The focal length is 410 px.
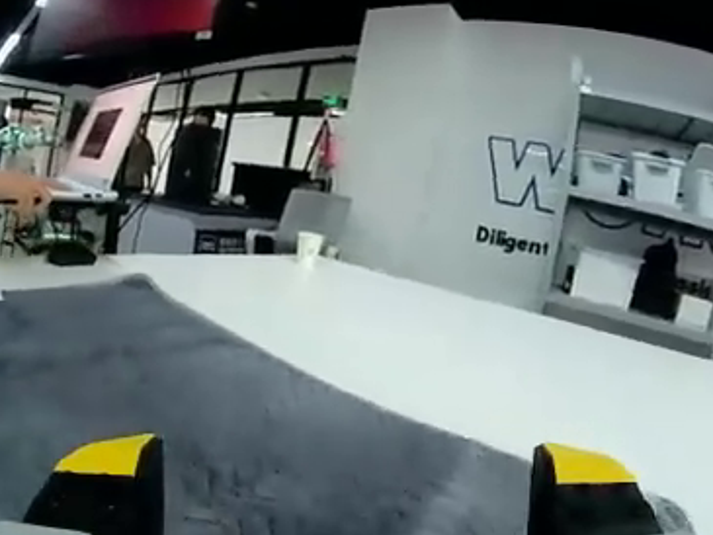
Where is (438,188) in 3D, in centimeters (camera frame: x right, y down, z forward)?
(59.2, -56.5, 289.2)

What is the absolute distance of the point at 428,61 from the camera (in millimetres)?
2751

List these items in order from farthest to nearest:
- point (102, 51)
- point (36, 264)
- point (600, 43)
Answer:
point (600, 43), point (102, 51), point (36, 264)

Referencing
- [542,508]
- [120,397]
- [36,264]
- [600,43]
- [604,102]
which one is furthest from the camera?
[600,43]

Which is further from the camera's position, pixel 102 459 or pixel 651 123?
pixel 651 123

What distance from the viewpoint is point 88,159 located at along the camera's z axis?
733 mm

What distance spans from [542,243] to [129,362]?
2.691 meters

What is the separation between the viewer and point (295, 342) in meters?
0.500

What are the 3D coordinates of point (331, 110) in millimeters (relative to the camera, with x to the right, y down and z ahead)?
(-240, -1561, 3891)

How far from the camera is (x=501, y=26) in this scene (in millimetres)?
2618

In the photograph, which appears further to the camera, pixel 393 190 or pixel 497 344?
pixel 393 190

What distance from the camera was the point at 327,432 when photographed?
0.298 metres

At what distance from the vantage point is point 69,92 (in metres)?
4.633

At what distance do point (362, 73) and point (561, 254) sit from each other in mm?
1983

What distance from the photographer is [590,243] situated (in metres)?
2.385

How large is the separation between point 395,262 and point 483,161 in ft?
3.150

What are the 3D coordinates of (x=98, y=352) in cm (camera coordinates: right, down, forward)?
(-24.0, 8.1, 32.6)

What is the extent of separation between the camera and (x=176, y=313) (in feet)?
1.614

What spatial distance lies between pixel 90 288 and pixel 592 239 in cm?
270.5

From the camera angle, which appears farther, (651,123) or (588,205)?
(588,205)

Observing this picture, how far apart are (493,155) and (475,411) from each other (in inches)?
103.57

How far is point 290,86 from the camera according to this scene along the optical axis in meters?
4.192

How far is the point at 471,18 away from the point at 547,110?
38.19 inches
